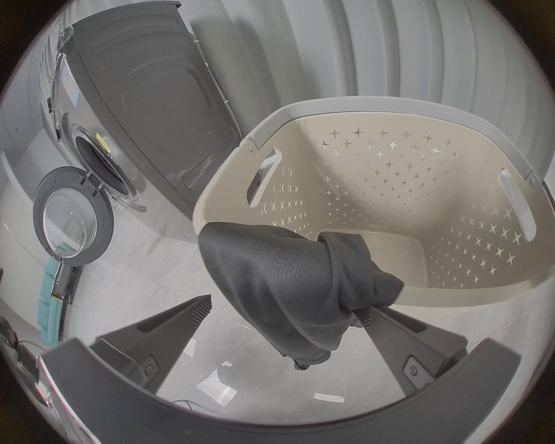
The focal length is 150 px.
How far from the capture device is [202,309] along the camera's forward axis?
0.087m

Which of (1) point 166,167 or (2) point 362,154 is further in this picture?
(1) point 166,167

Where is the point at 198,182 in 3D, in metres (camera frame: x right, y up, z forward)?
(-0.222, 0.108, 0.382)

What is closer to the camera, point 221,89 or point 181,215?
point 181,215

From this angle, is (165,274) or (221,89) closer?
(221,89)

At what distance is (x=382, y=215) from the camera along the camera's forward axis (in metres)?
0.327

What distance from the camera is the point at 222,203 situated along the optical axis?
0.433 feet

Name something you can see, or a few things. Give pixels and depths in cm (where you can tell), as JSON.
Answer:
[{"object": "laundry basket", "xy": [376, 107], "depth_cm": 16.9}, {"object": "dark garment", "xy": [272, 277]}]

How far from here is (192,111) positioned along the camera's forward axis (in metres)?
0.325

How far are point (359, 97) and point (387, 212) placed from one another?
0.858 feet

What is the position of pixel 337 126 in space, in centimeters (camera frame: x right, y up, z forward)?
(9.8, 15.7, 21.4)

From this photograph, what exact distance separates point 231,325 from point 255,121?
2.620 ft

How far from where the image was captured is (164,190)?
0.296 meters

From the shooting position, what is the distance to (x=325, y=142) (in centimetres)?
24.2

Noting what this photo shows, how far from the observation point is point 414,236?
12.53 inches

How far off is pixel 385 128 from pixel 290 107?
0.514ft

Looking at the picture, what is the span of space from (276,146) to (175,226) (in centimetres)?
46.7

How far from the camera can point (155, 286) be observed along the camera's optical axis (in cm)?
53.7
